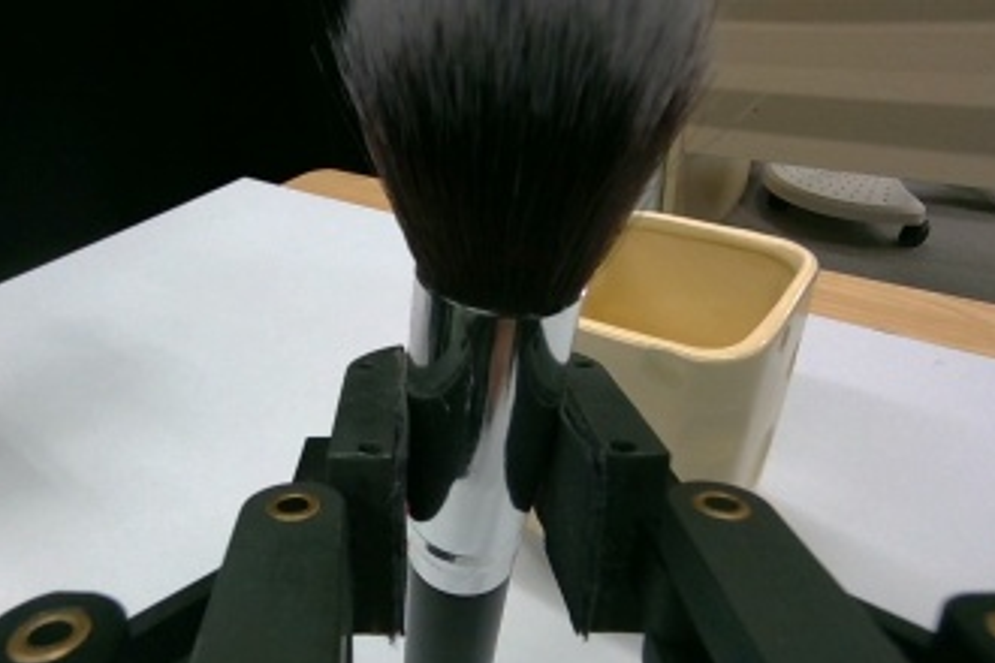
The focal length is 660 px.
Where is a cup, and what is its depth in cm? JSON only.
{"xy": [698, 296], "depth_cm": 23.9}
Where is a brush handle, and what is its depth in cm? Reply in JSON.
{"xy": [453, 622], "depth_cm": 9.5}
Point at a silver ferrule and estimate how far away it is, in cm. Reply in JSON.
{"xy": [483, 357], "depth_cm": 7.6}
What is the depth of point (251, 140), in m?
1.518
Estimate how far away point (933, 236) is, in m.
1.550
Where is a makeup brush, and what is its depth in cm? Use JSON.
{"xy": [526, 97], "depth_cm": 5.9}
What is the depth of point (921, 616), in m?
0.218
